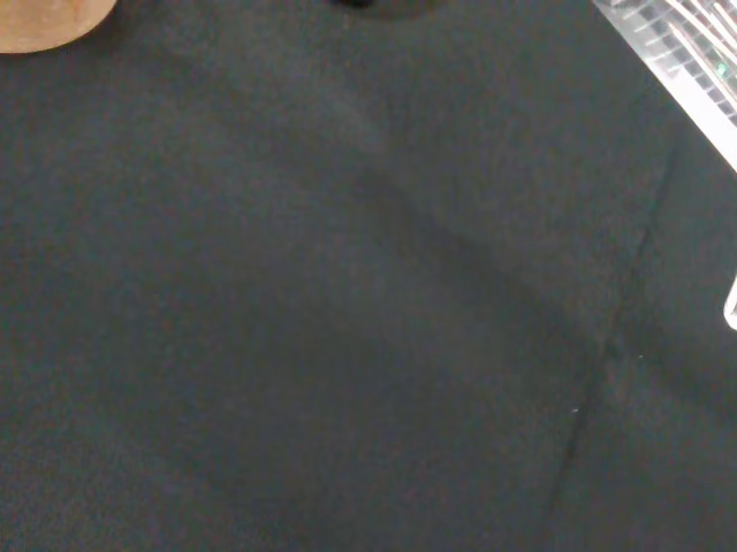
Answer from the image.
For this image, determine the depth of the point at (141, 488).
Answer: about 198 millimetres
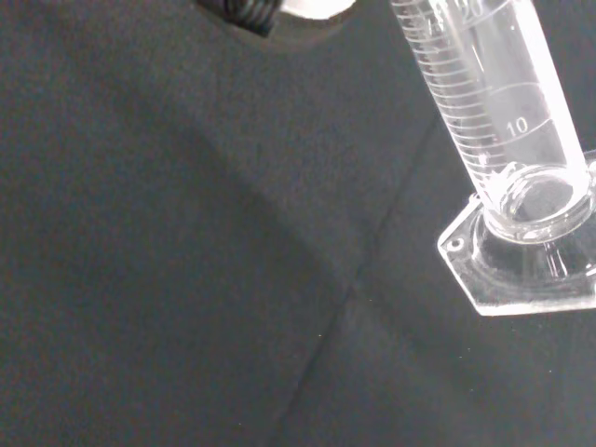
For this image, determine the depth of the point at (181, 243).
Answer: about 248 millimetres
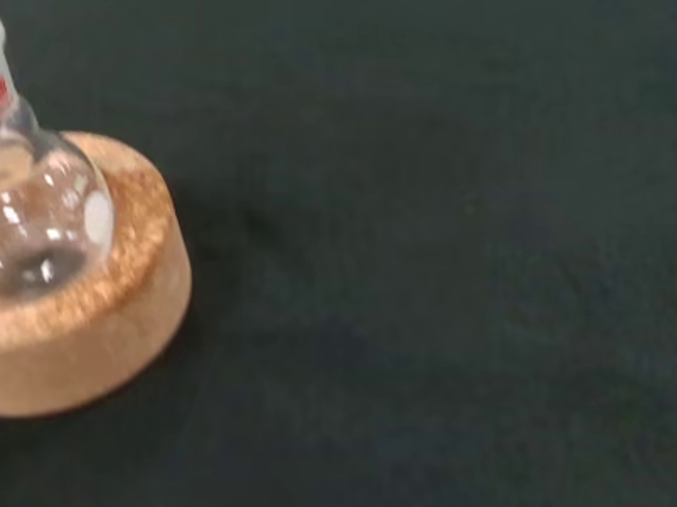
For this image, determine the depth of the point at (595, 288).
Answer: about 274 millimetres
